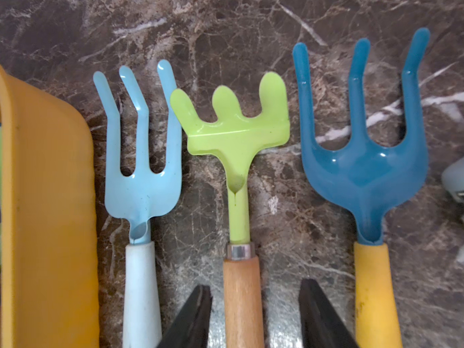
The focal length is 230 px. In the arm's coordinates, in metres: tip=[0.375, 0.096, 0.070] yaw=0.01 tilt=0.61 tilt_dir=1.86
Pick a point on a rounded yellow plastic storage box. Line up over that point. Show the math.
Rounded yellow plastic storage box: pixel (50, 297)
Spot straight below the gripper: (266, 261)
Error right in the image: about -0.117 m
Error up in the image: about -0.014 m
Image right, in the arm's axes = (cos(yaw), sin(yaw)) = (cos(0.01), sin(0.01)) = (1.000, 0.010)
Image up, in the arm's axes = (-sin(yaw), cos(yaw)) = (-0.010, 1.000)
Move = error right * image right + error up * image up = -0.117 * (1.000, 0.010) + (-0.014) * (-0.010, 1.000) = (-0.117, -0.015) m
Target = tip + move = (0.375, 0.096) + (-0.117, -0.015) = (0.258, 0.081) m
Length of the move = sqrt((-0.117)^2 + (-0.015)^2) = 0.118 m
Lined up to begin with (within 0.02 m)? 0.118 >= 0.02, so no
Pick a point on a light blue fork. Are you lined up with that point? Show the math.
Light blue fork: pixel (142, 196)
Spot straight below the gripper: (266, 261)
Error right in the image: about -0.087 m
Error up in the image: about 0.040 m
Image right, in the arm's axes = (cos(yaw), sin(yaw)) = (cos(0.01), sin(0.01)) = (1.000, 0.010)
Image up, in the arm's axes = (-sin(yaw), cos(yaw)) = (-0.010, 1.000)
Move = error right * image right + error up * image up = -0.087 * (1.000, 0.010) + 0.040 * (-0.010, 1.000) = (-0.087, 0.039) m
Target = tip + move = (0.375, 0.096) + (-0.087, 0.039) = (0.288, 0.135) m
Length of the move = sqrt((-0.087)^2 + 0.039^2) = 0.095 m
Lined up (within 0.02 m)? 0.095 >= 0.02, so no
